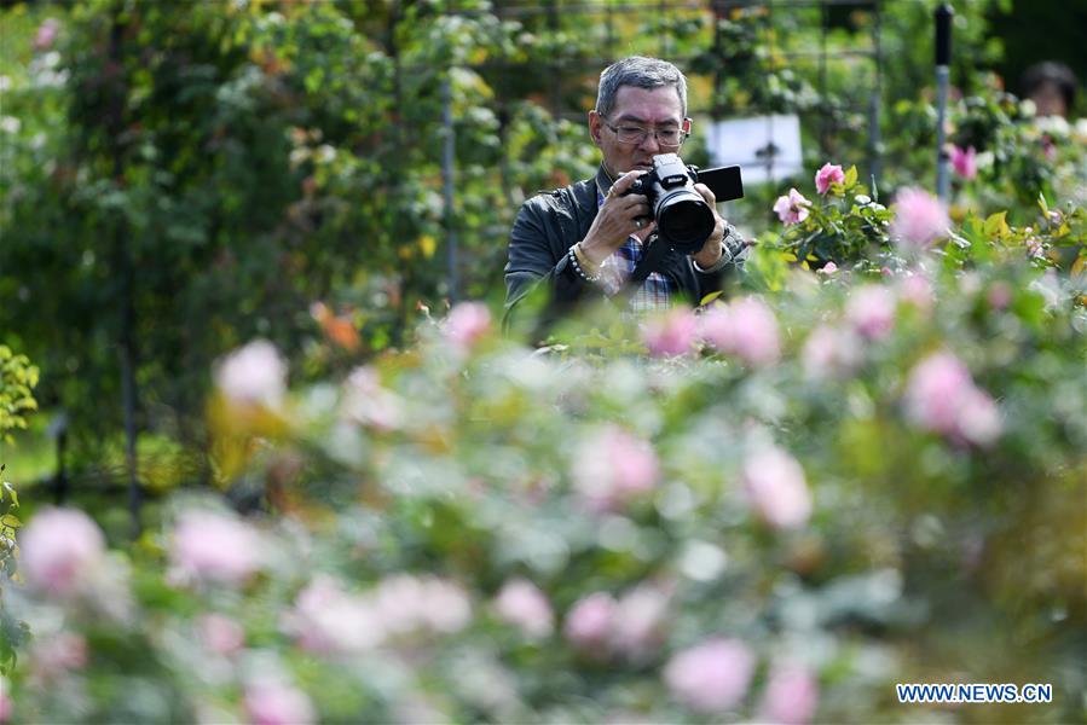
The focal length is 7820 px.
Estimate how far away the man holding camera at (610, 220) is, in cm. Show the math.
Opposite edges: (635, 56), (635, 306)
Real size ≈ 28.1 cm
Apparent size = 306 − 56 = 250 px
Depth = focal length × real size / apparent size = 7820 × 28.1 / 250 = 879.0 cm
